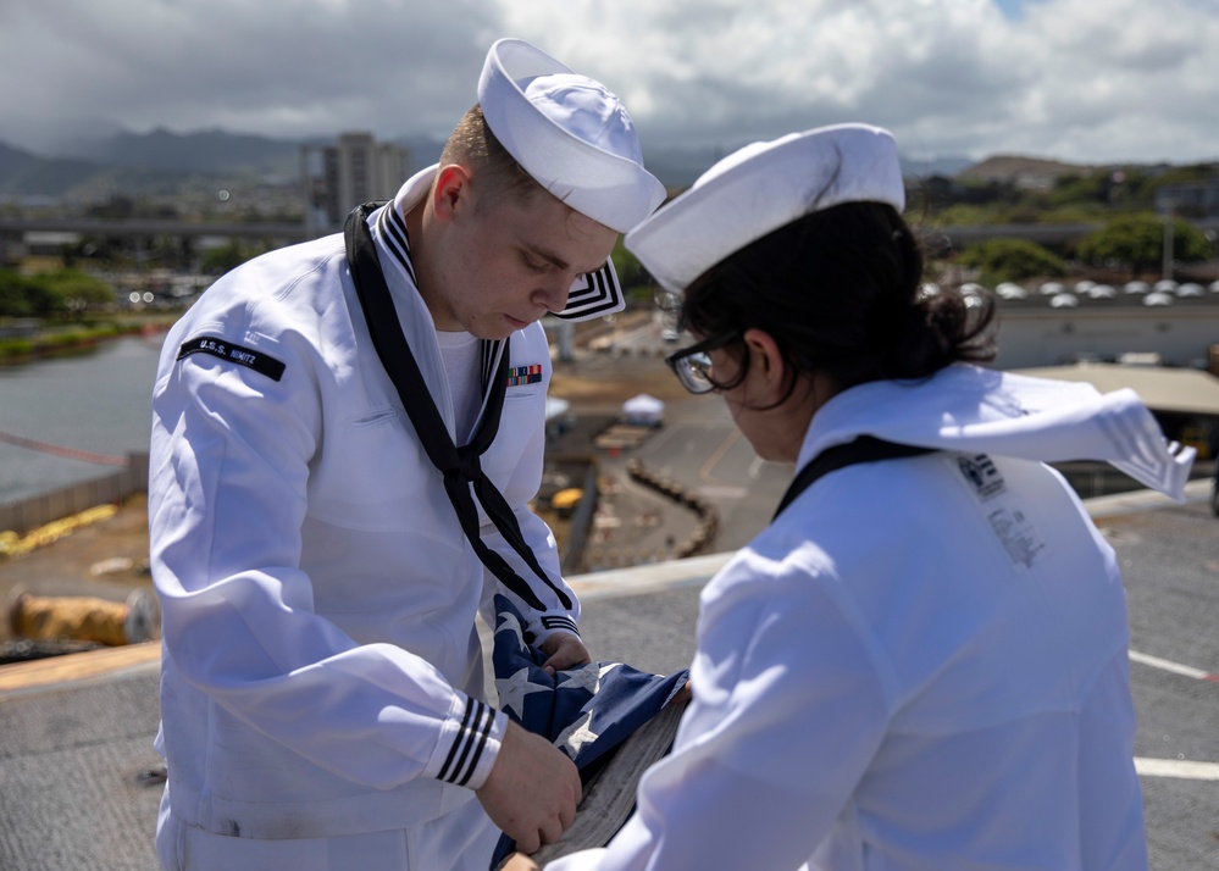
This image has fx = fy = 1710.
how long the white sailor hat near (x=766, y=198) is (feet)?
0.8

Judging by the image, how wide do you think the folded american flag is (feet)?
0.9

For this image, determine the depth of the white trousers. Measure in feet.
6.5

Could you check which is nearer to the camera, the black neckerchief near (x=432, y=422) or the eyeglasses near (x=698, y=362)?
eyeglasses

